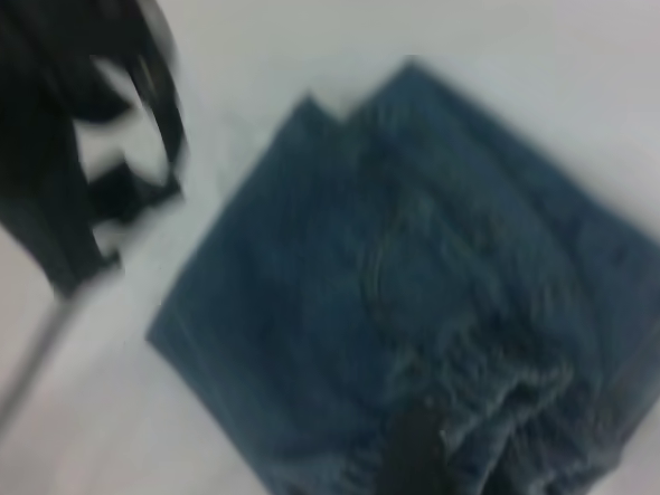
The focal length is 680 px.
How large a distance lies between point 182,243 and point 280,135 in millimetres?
103

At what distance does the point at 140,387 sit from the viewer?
0.47m

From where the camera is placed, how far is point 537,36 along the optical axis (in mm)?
426

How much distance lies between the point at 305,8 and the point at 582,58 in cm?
20.0

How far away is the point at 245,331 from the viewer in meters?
0.43

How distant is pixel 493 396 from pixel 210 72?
0.32 metres

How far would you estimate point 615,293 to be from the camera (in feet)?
1.21

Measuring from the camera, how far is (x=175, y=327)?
458mm

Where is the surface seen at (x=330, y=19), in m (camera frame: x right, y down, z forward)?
(0.000, -0.162, 0.489)

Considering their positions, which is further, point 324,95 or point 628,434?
point 324,95

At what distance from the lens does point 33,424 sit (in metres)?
0.50

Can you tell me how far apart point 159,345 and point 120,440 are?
70mm

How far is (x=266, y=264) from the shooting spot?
1.451 ft

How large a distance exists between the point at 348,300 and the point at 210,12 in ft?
0.87

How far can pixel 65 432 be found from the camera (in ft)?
1.60

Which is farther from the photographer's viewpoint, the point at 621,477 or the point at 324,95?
the point at 324,95

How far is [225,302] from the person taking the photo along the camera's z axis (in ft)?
1.46

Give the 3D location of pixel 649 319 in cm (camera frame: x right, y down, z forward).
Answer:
(16.7, 3.7, 35.7)

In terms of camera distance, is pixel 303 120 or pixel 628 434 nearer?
pixel 628 434

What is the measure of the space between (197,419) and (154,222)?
147 millimetres

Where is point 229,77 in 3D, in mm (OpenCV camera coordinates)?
(-74, -126, 509)
